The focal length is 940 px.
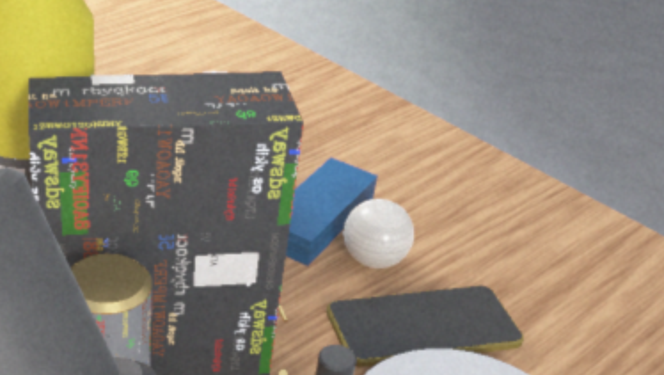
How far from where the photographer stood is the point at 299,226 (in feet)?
2.578

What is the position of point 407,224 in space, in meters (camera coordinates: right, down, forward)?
(0.059, 0.031, 0.773)

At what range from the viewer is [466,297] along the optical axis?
769 mm

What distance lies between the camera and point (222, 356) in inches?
25.56

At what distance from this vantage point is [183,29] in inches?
44.22

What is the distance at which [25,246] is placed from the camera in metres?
0.238

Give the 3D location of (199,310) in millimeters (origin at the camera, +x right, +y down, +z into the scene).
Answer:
(-88, 82, 619)

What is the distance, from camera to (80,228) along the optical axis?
0.556 m

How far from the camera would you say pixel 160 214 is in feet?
1.855

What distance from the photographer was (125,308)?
525 millimetres

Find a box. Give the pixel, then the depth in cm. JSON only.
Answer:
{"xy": [178, 201], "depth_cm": 56.4}
